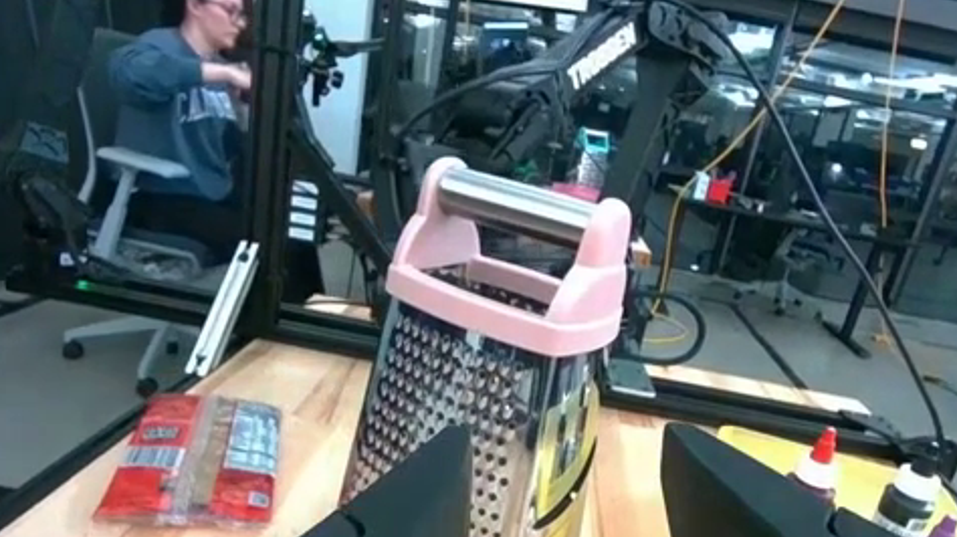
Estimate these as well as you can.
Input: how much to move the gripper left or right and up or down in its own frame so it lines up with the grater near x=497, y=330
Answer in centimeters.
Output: Left 2.0cm and down 4.3cm
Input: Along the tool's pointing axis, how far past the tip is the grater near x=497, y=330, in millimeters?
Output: Approx. 191mm
